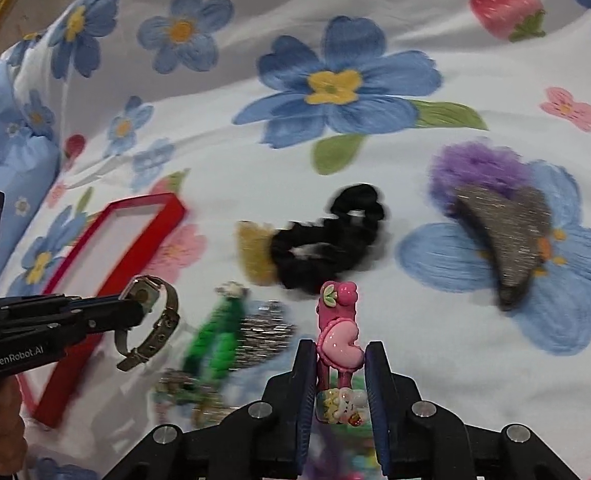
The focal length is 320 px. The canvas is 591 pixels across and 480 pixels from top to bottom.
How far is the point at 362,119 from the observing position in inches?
13.26

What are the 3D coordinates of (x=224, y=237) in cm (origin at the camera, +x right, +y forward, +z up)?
(-6.5, 28.3, 0.3)

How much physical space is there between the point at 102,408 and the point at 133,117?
53.6 centimetres

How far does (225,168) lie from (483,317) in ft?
1.012

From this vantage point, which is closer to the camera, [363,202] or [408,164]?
[363,202]

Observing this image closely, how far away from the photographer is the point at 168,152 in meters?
0.464

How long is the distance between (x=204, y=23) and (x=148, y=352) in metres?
0.499

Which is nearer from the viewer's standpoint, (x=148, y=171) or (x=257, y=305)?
(x=257, y=305)

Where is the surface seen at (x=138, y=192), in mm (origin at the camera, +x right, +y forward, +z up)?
(-258, 467, 81)

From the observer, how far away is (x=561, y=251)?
0.519 ft

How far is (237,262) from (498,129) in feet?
0.933

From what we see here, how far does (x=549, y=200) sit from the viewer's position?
18.7 centimetres

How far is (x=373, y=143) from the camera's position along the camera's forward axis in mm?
290

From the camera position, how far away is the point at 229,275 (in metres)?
0.248

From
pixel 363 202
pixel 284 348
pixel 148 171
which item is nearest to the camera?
pixel 284 348

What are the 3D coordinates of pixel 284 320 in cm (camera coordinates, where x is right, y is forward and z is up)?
(-0.8, 20.2, -5.2)

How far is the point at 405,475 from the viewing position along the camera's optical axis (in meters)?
0.055

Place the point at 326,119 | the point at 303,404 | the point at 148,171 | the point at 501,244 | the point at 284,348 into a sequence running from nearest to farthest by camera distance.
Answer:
the point at 303,404
the point at 501,244
the point at 284,348
the point at 326,119
the point at 148,171

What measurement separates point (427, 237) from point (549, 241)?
0.303ft

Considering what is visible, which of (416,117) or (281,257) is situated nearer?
(281,257)

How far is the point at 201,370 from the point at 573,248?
0.883ft

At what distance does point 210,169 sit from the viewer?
0.373 metres

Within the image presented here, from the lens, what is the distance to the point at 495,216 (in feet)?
0.545
